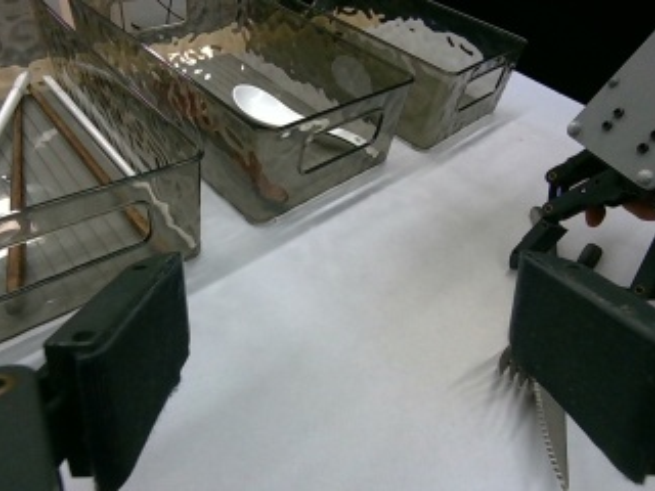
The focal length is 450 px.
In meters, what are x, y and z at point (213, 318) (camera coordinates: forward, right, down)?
(0.251, -0.065, 0.041)

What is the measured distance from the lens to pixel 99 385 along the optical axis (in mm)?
64

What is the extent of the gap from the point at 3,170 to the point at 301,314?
23.2cm

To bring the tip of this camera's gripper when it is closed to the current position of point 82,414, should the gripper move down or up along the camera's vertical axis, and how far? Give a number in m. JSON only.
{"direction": "down", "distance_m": 0.018}

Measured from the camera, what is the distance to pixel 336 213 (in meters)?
0.331

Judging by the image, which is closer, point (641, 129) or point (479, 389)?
point (641, 129)

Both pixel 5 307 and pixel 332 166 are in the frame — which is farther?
pixel 332 166

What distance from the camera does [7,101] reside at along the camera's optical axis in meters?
0.334

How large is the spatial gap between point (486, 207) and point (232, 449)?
0.893 ft

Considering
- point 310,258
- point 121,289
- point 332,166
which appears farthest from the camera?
point 332,166

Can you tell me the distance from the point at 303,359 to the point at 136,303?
177 millimetres

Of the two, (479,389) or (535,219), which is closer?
(479,389)

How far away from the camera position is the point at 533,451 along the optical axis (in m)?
0.230

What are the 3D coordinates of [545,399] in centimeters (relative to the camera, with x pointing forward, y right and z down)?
(23.4, 11.4, 8.1)

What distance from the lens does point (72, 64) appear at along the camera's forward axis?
1.088ft

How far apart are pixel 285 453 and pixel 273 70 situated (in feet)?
1.217

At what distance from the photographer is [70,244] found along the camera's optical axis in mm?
266

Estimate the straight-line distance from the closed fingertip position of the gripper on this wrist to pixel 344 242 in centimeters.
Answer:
19.9

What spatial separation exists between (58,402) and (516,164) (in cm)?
43.6

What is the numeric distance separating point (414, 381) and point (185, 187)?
0.163 metres

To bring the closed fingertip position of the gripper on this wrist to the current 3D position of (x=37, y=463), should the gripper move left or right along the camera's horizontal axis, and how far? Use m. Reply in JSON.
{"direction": "left", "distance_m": 0.038}

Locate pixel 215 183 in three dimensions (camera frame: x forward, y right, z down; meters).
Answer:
(0.317, -0.080, -0.045)

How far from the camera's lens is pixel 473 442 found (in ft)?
0.746

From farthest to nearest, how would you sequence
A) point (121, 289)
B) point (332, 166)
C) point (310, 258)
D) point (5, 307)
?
point (332, 166) → point (310, 258) → point (5, 307) → point (121, 289)

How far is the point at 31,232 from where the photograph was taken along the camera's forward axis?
18.8 centimetres

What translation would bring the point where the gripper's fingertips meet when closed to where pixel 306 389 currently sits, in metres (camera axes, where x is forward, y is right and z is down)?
(0.117, -0.018, 0.068)

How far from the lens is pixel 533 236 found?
11.95 inches
